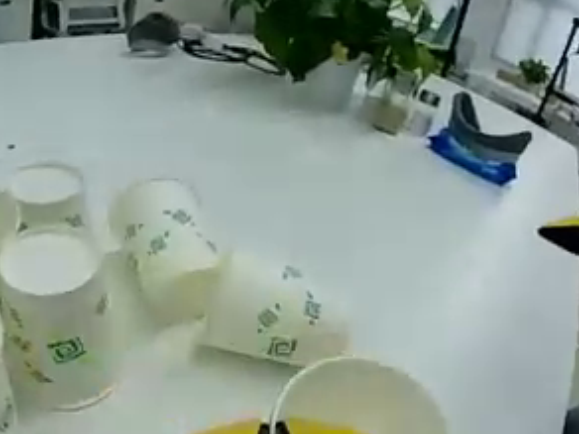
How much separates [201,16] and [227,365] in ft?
4.56

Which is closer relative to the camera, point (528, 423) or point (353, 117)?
point (528, 423)

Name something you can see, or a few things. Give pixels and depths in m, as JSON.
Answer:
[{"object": "upright white paper cup", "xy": [369, 413], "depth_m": 0.145}, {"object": "potted plant", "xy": [328, 16], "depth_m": 0.629}]

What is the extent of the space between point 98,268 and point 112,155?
0.979 feet

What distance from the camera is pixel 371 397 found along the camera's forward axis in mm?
146

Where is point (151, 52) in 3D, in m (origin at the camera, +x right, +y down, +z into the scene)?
(-0.311, -0.378, 0.870)

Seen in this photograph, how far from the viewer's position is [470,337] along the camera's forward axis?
334mm

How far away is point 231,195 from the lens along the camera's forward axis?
1.427 ft

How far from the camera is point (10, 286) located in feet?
0.51

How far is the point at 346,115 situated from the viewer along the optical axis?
0.79 m

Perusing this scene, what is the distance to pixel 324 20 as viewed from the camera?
0.65 meters

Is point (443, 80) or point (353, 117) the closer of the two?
point (353, 117)

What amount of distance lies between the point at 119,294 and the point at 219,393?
0.341ft

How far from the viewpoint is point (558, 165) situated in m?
1.06

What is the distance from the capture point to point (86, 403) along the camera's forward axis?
20.0cm

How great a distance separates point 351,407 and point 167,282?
142mm

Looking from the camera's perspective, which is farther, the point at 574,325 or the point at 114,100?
the point at 114,100

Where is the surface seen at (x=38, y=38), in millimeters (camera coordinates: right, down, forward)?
(-1747, -1272, 2376)
